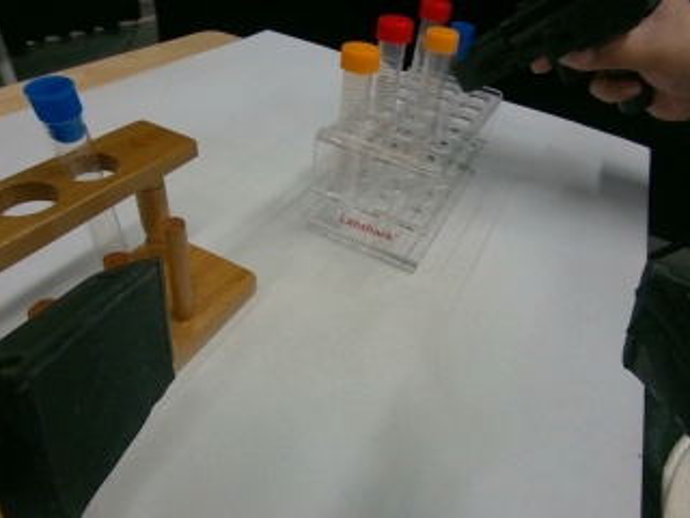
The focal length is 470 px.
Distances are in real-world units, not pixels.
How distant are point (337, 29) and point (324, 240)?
979mm

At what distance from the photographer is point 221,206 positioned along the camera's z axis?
0.330 meters

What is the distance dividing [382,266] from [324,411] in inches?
4.36

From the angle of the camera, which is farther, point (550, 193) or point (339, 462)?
point (550, 193)

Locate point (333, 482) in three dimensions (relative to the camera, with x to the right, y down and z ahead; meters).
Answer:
(-0.005, 0.093, 0.194)

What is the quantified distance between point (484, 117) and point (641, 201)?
7.28 inches

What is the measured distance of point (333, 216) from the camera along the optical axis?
311 mm

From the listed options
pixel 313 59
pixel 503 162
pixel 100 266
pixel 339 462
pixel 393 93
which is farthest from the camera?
pixel 313 59

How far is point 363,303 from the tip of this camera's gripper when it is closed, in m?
0.162

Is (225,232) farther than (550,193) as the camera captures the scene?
No

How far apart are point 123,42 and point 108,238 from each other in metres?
2.420

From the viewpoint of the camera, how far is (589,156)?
1.515 ft

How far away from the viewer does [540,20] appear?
321 millimetres

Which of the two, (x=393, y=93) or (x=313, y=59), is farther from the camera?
(x=313, y=59)

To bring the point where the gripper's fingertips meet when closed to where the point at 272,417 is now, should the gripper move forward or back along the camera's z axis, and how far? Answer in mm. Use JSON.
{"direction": "forward", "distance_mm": 100}

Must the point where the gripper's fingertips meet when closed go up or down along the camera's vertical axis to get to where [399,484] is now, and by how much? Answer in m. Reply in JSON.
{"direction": "down", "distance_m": 0.087}

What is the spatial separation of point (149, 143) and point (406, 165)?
0.132 meters

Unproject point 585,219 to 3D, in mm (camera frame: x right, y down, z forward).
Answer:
(193, -32, 371)

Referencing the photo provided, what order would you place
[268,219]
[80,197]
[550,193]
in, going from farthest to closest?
1. [550,193]
2. [268,219]
3. [80,197]

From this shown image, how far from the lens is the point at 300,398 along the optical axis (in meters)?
0.222

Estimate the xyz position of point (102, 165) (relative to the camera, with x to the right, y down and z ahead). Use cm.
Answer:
(-10.7, -4.1, 20.7)

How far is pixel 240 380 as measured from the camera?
22.6 centimetres

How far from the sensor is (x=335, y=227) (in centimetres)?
31.1

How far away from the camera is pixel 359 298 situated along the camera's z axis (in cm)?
27.7

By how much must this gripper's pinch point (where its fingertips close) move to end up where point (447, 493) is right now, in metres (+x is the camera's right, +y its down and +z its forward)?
(0.032, 0.091, 0.083)

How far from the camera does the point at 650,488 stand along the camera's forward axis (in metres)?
0.208

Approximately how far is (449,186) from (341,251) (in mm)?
123
